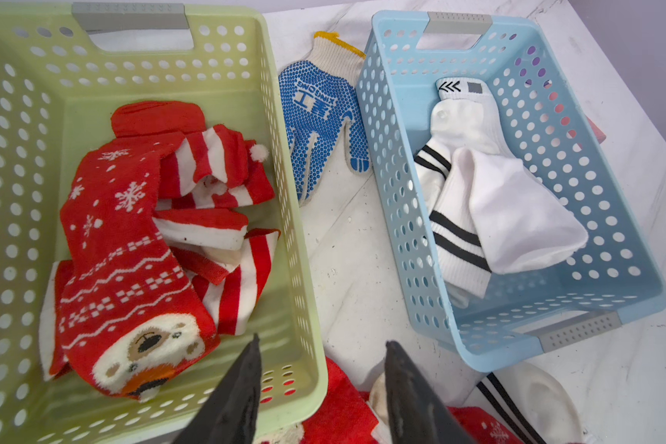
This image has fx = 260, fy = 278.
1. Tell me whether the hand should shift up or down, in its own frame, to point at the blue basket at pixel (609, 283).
down
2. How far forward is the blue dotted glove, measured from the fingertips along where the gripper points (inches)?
around 10.9 inches
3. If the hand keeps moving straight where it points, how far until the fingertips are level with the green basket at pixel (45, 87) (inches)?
around 7.6 inches
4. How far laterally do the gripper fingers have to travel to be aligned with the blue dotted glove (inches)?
left 0.4 inches
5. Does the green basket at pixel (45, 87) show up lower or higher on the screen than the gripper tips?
higher
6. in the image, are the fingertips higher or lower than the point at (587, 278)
lower
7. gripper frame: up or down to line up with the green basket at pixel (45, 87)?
up
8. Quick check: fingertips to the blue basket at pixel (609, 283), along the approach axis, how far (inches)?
around 5.3 inches
